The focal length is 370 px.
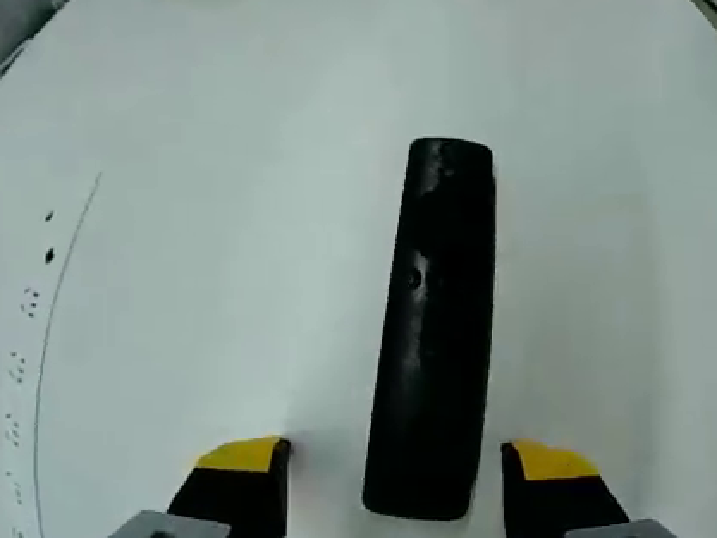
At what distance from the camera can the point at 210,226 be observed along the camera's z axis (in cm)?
16.5

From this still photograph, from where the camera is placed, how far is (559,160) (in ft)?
0.516

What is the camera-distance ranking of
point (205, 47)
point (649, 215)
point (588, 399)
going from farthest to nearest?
point (205, 47) → point (649, 215) → point (588, 399)

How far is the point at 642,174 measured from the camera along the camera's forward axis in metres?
0.150

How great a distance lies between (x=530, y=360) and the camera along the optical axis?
0.130 meters

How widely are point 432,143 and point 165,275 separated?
0.139m

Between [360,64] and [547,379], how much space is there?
7.63 inches

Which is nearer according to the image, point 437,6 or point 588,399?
point 588,399

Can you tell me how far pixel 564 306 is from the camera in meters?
0.135

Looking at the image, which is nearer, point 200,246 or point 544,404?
point 544,404

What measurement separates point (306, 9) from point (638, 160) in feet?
0.825

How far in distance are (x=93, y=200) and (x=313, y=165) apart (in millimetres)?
149

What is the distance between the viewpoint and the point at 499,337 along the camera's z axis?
13.4cm

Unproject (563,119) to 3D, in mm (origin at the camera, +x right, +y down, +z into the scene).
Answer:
(112, -83, 166)

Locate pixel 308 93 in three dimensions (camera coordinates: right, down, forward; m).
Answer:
(-0.030, -0.098, 0.187)

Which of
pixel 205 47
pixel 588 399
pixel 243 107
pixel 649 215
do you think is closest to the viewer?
pixel 588 399

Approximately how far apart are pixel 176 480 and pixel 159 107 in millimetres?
220

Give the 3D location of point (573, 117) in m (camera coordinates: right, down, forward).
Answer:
(0.119, -0.086, 0.166)

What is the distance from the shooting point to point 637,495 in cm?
10.1

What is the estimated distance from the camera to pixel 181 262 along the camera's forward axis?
6.31 inches

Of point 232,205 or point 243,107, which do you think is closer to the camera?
point 232,205

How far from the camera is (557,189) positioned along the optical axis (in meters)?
0.152

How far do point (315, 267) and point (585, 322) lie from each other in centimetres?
11.8
